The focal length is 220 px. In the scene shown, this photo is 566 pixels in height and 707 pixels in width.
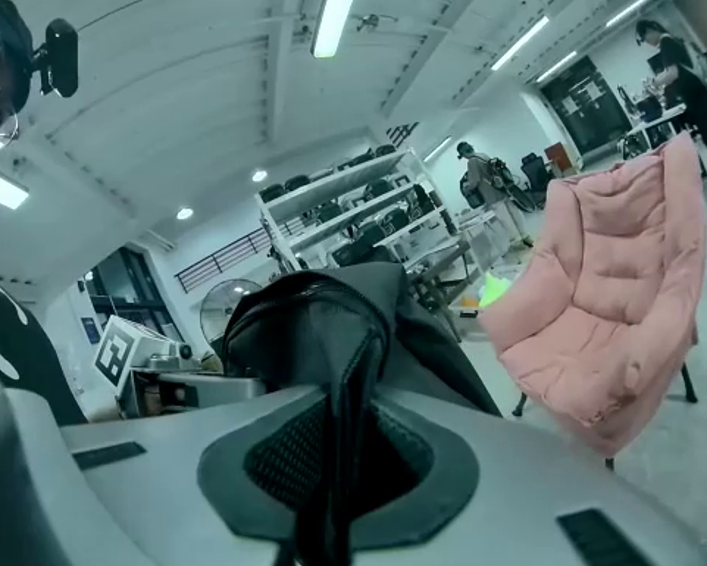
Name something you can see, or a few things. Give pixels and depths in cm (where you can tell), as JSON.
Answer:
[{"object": "pink chair", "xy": [621, 297]}, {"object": "backpack", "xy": [344, 385], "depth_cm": 9.6}]

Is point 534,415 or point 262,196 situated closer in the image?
point 534,415

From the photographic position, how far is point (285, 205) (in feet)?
7.044

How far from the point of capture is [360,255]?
89.52 inches

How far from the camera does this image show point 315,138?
295.1 cm

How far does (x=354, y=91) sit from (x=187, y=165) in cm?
236.1

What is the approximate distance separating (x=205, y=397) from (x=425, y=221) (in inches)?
109.55

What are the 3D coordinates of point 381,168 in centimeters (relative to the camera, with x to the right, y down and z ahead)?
(37.0, -148.3, 266.3)

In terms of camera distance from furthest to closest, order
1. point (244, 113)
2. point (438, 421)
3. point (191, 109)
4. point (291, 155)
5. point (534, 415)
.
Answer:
point (291, 155)
point (244, 113)
point (191, 109)
point (534, 415)
point (438, 421)

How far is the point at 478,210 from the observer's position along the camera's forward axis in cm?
280.4

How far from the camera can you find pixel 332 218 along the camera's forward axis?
2.367m

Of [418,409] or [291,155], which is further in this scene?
[291,155]

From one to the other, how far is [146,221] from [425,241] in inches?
152.40

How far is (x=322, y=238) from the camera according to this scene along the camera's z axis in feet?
8.239

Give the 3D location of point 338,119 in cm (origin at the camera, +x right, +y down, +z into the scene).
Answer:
(-20.4, -245.1, 286.3)

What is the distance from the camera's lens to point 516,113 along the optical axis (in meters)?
3.445

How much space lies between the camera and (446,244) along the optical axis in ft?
8.886

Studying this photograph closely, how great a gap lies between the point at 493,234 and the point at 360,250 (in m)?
1.952
